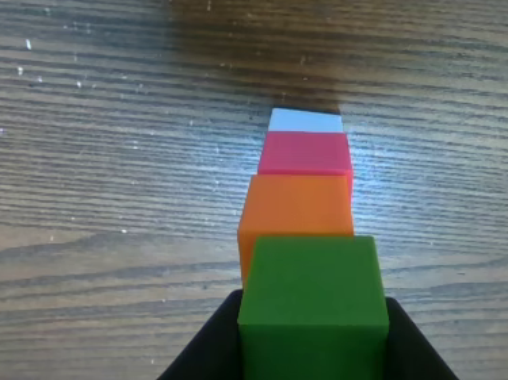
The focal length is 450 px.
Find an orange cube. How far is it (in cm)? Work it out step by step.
Pixel: (295, 206)
Endpoints: (239, 229), (352, 229)
Span in the image = 352 - 239 = 113 px
Actual span ≈ 2.5 cm
Distance = focal length * actual span / span in the image = 450 * 2.5 / 113 = 10.0 cm
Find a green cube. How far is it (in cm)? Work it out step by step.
Pixel: (314, 314)
Endpoints: (240, 327), (388, 327)
Span in the image = 388 - 240 = 148 px
Actual span ≈ 2.5 cm
Distance = focal length * actual span / span in the image = 450 * 2.5 / 148 = 7.6 cm
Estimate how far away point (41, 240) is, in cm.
19.7
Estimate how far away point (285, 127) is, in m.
0.157
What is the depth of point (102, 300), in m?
0.214
